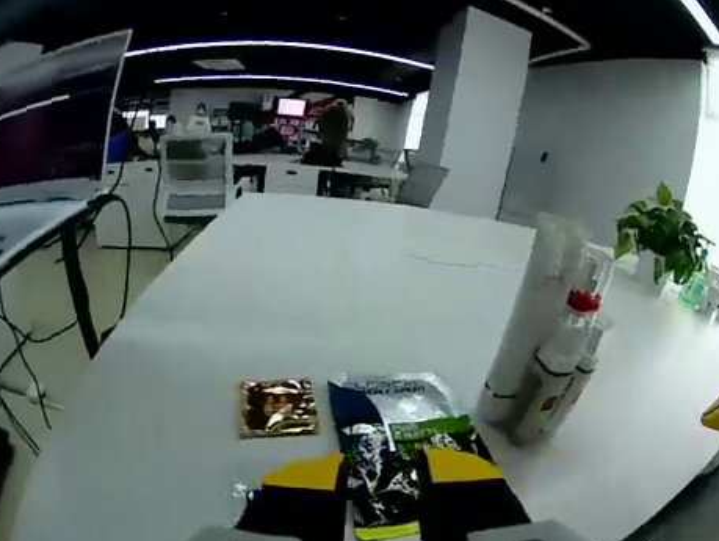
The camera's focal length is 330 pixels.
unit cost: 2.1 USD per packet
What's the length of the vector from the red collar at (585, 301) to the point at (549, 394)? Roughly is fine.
0.08 meters

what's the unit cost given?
The unit cost is 2.1 USD per packet.

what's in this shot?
A gripper with black and yellow fingers is over a white table in an office, with a gold packet, a shiny patterned packet, some bottles and a potted plant on it.

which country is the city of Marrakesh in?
Marrakesh is in Morocco.

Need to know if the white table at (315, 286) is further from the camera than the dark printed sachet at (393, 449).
Yes.

